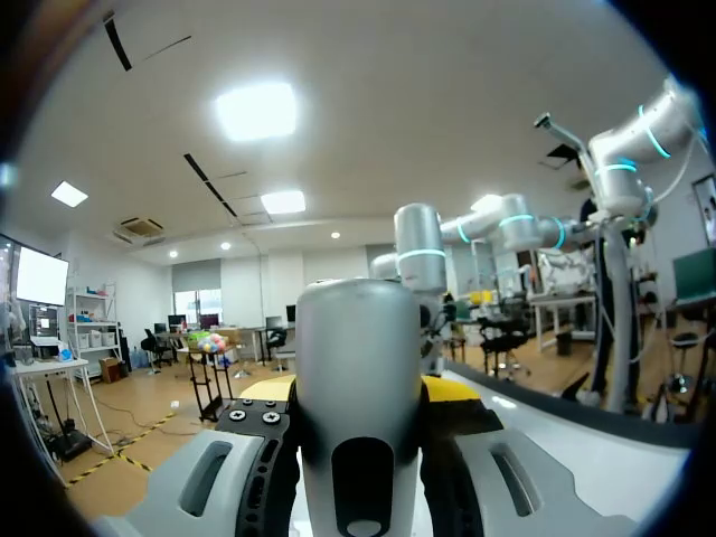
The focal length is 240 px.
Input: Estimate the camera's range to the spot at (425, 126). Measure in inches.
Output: 78.0 in
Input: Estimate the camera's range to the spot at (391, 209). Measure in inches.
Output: 162.1 in
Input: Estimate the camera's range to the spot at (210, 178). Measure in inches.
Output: 86.2 in
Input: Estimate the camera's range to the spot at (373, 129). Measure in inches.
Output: 78.6 in
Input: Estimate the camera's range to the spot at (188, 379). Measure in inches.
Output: 114.7 in
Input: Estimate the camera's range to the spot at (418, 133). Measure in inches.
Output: 82.5 in
